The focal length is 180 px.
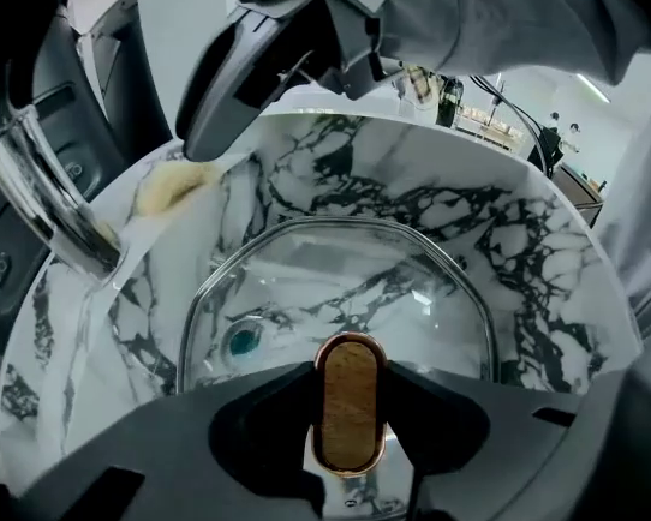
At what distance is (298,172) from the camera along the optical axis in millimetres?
228

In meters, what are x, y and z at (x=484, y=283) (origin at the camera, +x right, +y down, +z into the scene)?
(0.203, 0.027, 0.180)

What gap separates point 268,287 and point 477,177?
0.288m

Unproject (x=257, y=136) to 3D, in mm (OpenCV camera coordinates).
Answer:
(-87, -156, 201)

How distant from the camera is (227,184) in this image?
0.185 meters

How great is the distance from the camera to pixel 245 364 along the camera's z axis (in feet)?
0.581

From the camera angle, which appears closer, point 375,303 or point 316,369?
point 316,369

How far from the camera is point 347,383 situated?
0.078 meters

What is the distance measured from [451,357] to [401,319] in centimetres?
7.3

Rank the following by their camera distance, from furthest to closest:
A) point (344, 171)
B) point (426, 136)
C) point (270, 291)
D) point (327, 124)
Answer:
point (270, 291), point (344, 171), point (327, 124), point (426, 136)

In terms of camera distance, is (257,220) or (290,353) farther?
(257,220)

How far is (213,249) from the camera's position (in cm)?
18.4

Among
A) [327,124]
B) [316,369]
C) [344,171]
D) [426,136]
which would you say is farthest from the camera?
[344,171]

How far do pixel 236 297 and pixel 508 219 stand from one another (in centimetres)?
35.4

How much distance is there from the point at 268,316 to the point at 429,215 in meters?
0.243

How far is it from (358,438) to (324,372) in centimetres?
3.9

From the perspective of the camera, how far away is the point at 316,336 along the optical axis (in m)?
0.192

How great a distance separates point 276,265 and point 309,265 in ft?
0.149

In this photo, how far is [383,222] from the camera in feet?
0.722

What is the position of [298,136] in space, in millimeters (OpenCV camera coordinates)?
(-33, -144, 190)

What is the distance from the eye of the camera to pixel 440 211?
0.205m

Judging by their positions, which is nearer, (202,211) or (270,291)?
(202,211)

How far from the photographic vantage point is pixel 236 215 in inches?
8.26
